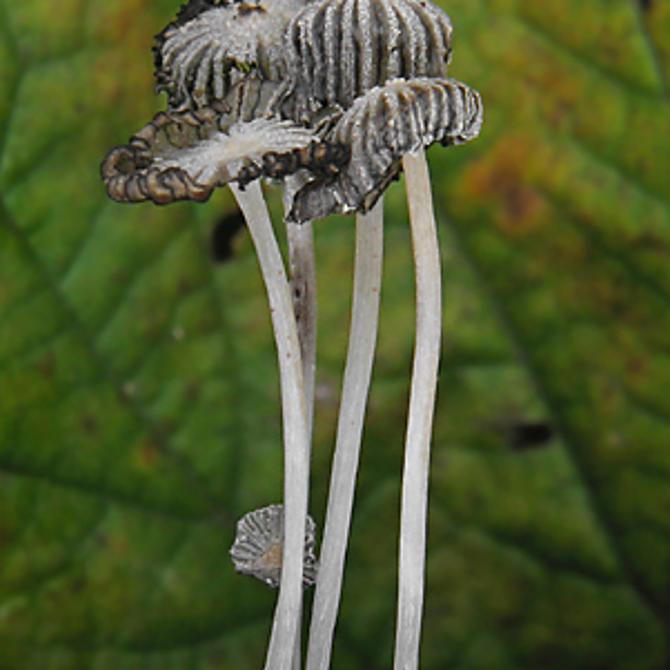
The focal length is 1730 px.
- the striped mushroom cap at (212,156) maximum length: 0.6 in
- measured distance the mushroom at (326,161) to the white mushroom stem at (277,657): 1.3 in
